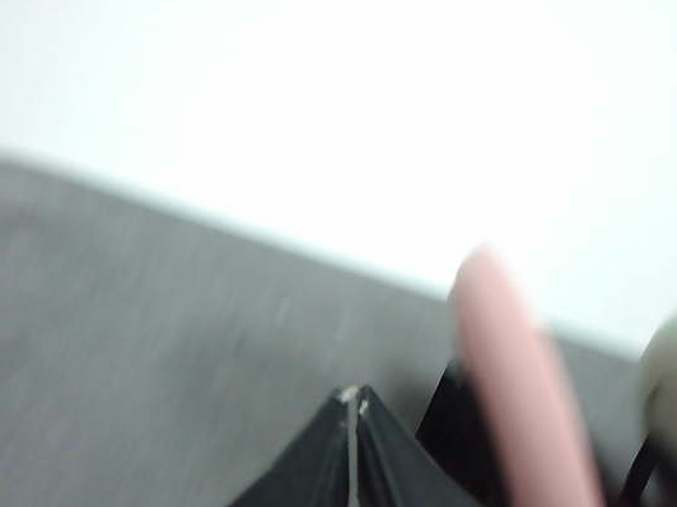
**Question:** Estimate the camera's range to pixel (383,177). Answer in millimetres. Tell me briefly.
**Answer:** Looks like 707 millimetres.

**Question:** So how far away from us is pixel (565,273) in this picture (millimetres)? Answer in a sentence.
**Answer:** The camera is 751 millimetres from pixel (565,273).

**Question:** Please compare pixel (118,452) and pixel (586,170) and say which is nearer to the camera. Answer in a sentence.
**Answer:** That would be pixel (118,452).

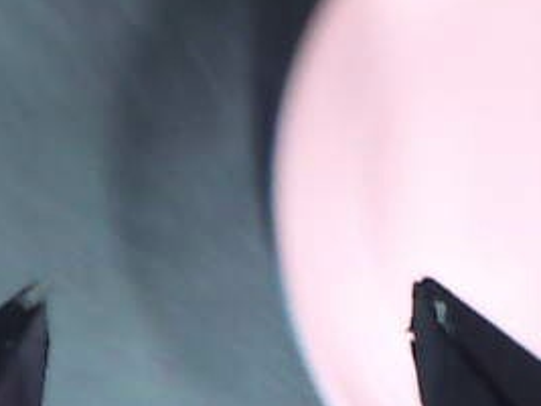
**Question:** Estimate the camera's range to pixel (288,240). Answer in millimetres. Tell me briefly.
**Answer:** Looks like 242 millimetres.

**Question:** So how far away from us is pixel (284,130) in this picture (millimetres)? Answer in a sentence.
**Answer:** The camera is 241 millimetres from pixel (284,130).

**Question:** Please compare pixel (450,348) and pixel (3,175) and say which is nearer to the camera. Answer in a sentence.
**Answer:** That would be pixel (450,348).

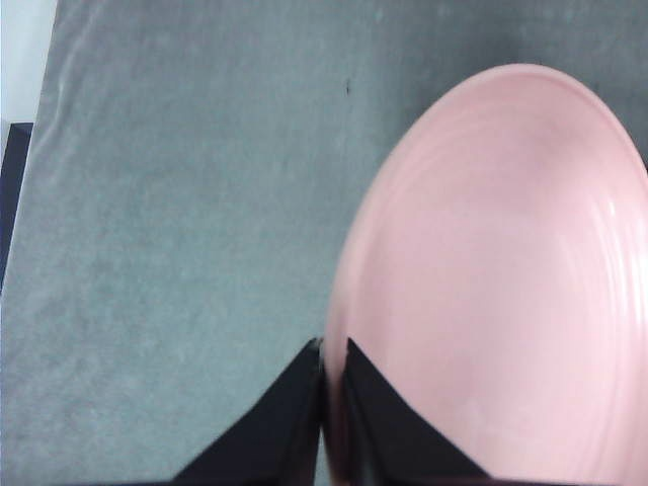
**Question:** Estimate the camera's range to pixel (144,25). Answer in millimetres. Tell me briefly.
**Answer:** Looks like 520 millimetres.

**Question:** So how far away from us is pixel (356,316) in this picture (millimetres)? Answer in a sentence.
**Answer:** The camera is 134 millimetres from pixel (356,316).

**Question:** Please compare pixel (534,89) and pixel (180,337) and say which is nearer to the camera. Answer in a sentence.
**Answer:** That would be pixel (534,89).

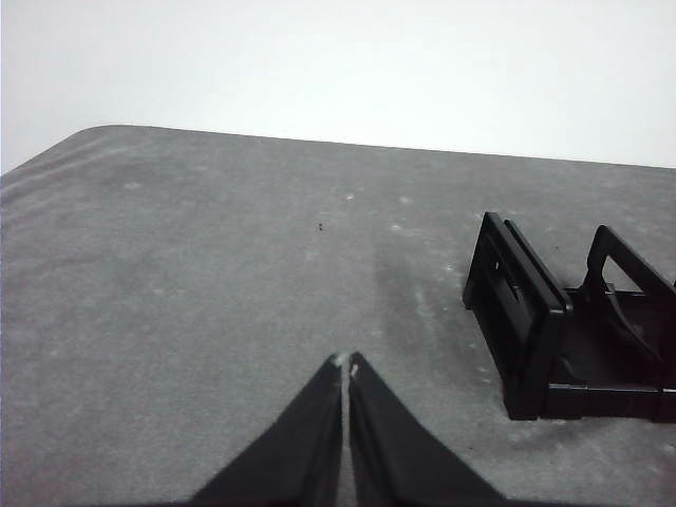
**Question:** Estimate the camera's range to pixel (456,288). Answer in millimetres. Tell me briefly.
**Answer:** Looks like 394 millimetres.

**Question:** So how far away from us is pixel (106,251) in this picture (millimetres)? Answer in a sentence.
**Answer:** The camera is 403 millimetres from pixel (106,251).

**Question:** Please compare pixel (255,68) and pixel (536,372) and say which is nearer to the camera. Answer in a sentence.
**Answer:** That would be pixel (536,372).

